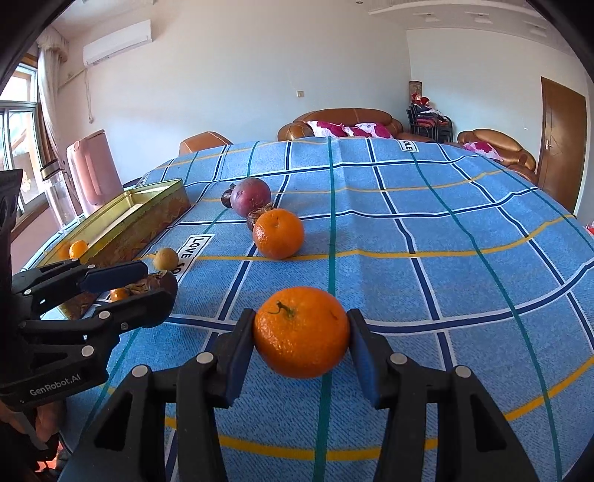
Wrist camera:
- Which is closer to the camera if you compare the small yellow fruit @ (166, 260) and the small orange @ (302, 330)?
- the small orange
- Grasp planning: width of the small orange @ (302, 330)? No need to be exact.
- 43 mm
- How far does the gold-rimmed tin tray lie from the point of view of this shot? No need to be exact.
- 217 mm
